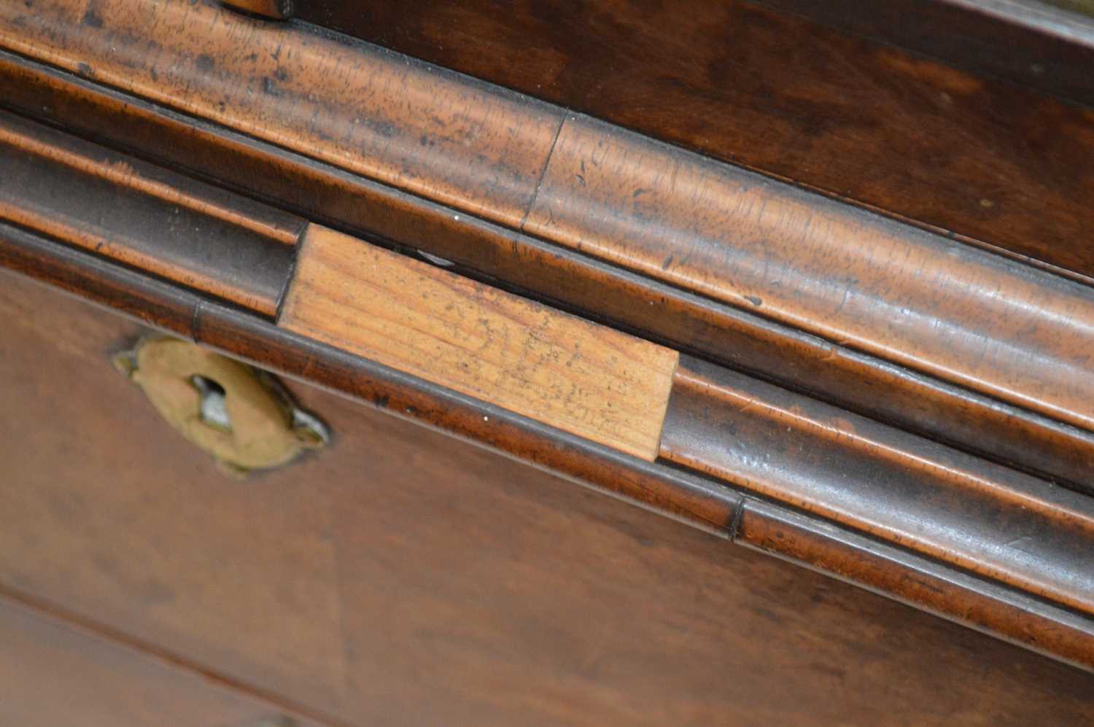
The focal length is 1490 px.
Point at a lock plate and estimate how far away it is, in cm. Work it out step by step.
Position in the image: (221, 403)
Opposite edges: (122, 351), (317, 447)
Apparent size = sqrt((317 - 122)^2 + (447 - 351)^2) = 217 px
Physical size ≈ 4.2 cm
Depth = focal length * physical size / apparent size = 1490 * 4.2 / 217 = 28.8 cm
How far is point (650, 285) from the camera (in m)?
0.237
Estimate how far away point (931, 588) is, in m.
0.236
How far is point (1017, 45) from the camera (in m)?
0.214
